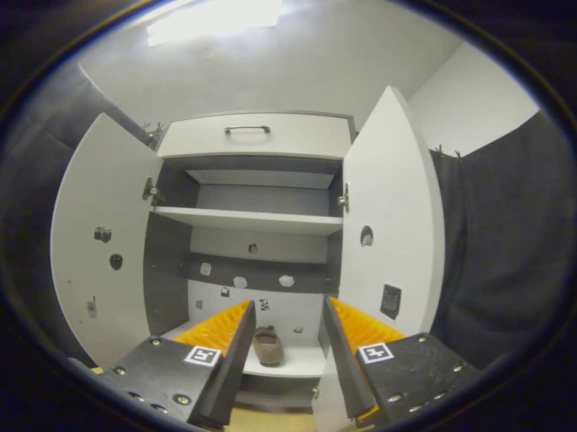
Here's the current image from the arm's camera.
Estimate the real-world distance between the shoe cabinet at (254,221) and the drawer at (257,135).
(A) 4.7 cm (B) 14.2 cm (C) 24.6 cm (D) 8.2 cm
C
Which is closest to the camera between pixel (321,339) and the drawer at (257,135)?
(A) the drawer at (257,135) (B) pixel (321,339)
A
What's the as-the-crow-flies distance from pixel (172,126) to pixel (237,232)?
(A) 46.6 cm (B) 25.8 cm
A
Quick one: depth of the shoe cabinet at (254,221)?
(A) 26.4 cm (B) 76.0 cm (C) 44.7 cm (D) 129.0 cm
C
Looking at this photo, what's the depth of pixel (155,292)?
(A) 63.6 cm (B) 17.0 cm (C) 40.9 cm (D) 26.4 cm
C
Where along the depth axis is pixel (327,100), counting from the camera?
(A) 330.7 cm (B) 165.7 cm
B
